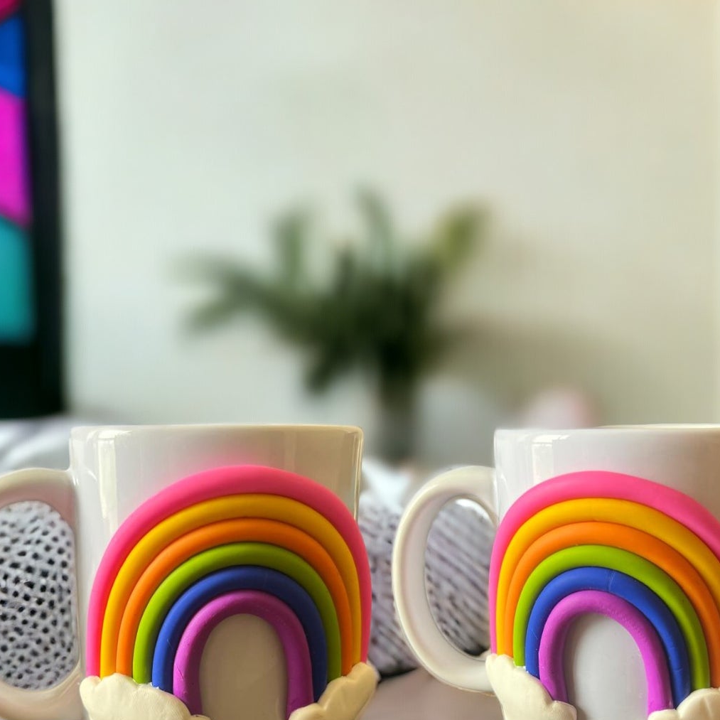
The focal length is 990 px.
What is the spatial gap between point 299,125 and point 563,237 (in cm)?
36

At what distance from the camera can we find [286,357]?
1213 mm

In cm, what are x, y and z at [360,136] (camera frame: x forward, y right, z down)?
(125, 0, -28)

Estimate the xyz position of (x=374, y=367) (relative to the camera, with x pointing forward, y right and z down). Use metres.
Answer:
(1.23, 0.02, 0.01)

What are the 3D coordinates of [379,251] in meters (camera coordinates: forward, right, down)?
(1.25, 0.02, -0.14)

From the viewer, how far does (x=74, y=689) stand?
0.35 m

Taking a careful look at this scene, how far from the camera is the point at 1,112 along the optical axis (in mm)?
1132

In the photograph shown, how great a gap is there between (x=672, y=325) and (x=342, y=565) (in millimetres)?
975

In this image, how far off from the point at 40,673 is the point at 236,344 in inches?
31.1

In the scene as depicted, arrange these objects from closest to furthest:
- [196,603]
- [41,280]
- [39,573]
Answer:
[196,603] < [39,573] < [41,280]

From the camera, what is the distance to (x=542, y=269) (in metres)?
1.25

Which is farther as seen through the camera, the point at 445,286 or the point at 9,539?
the point at 445,286

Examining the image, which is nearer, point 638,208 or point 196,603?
point 196,603

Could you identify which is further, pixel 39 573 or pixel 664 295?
pixel 664 295

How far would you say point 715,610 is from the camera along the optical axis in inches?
12.5

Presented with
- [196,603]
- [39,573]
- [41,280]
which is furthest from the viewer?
[41,280]

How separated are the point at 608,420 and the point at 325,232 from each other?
0.43 metres

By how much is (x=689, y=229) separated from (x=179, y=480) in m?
1.04

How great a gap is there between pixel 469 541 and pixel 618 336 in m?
0.76

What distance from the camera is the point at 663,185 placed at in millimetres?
1230

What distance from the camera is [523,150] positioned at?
4.06 ft

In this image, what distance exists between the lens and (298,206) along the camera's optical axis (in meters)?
1.25

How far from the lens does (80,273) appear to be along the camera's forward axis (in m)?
1.17
